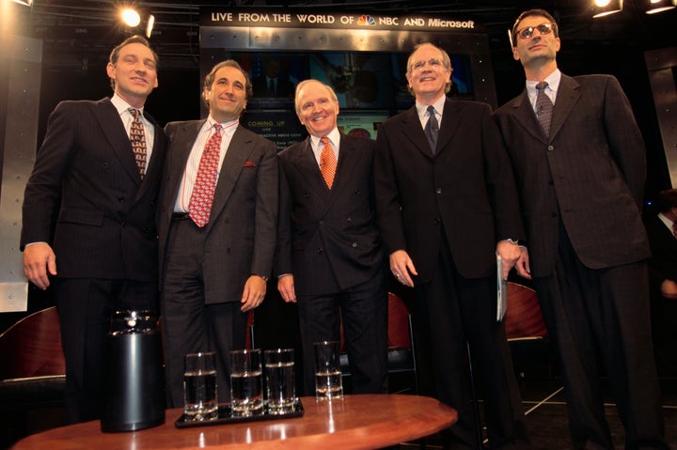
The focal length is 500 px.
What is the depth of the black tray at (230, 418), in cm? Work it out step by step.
Edges: (175, 421), (304, 409)
Physical span ≈ 33.0 cm
Span in the image = √((304 − 175)² + (421 − 409)²) = 130 px
Distance from the camera = focal length × physical span / span in the image = 500 × 33.0 / 130 = 126.9 cm
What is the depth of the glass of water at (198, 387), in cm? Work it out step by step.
Edges: (200, 352), (202, 421)
Physical span ≈ 19.0 cm
Span in the image = √((202 − 200)² + (421 − 352)²) = 69 px
Distance from the camera = focal length × physical span / span in the image = 500 × 19.0 / 69 = 137.7 cm
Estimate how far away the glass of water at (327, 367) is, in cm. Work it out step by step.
Edges: (327, 341), (329, 400)
Physical span ≈ 18.2 cm
Span in the image = √((329 − 327)² + (400 − 341)²) = 59 px
Distance from the camera = focal length × physical span / span in the image = 500 × 18.2 / 59 = 154.2 cm
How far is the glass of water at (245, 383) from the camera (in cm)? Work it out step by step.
Edges: (246, 349), (247, 417)
Physical span ≈ 18.9 cm
Span in the image = √((247 − 246)² + (417 − 349)²) = 68 px
Distance from the camera = focal length × physical span / span in the image = 500 × 18.9 / 68 = 139.0 cm
